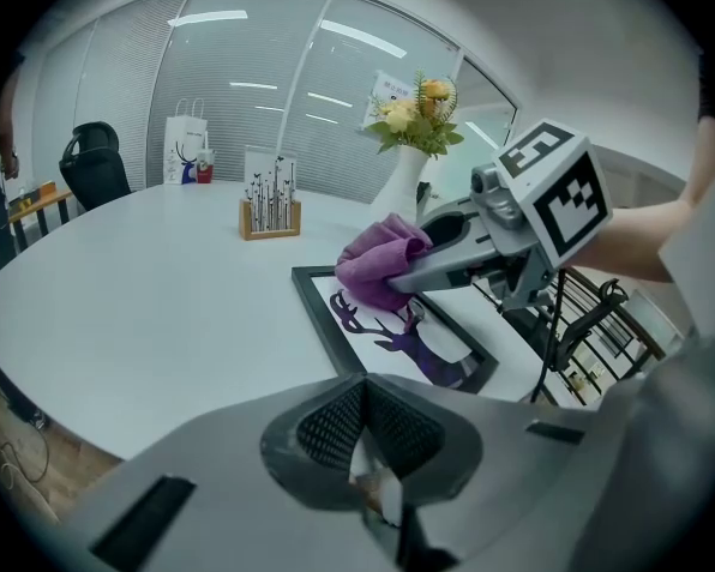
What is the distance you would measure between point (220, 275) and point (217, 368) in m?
0.118

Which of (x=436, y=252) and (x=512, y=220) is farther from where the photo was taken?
(x=436, y=252)

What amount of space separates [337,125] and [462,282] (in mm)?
1462

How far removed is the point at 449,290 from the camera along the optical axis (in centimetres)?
29.7

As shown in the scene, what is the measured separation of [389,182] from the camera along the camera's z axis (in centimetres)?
30.6

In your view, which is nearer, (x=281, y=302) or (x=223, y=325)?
(x=223, y=325)

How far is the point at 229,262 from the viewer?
0.200 metres

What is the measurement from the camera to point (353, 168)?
125.0 cm

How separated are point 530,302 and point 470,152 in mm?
2480

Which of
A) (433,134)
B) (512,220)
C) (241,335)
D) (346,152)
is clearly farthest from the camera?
(346,152)

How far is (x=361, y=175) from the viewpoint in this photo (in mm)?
1302

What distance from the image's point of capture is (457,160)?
181.1 cm

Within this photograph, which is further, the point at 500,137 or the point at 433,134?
the point at 500,137

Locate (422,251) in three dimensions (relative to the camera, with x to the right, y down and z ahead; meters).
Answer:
(0.061, -0.032, 0.160)

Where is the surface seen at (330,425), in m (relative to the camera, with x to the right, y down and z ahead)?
(-0.012, 0.060, 0.067)

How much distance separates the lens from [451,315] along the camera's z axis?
9.02 inches

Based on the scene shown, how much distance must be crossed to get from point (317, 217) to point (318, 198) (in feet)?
1.149

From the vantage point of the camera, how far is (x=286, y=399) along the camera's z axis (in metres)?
0.070

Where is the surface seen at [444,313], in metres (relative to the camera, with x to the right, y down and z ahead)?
(0.109, 0.035, 0.212)

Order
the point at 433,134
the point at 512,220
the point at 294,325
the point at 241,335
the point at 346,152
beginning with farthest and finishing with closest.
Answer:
the point at 346,152, the point at 433,134, the point at 294,325, the point at 241,335, the point at 512,220

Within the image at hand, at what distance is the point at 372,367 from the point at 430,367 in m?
0.053

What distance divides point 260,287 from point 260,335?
0.065 meters

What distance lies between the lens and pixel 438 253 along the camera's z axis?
14.2cm
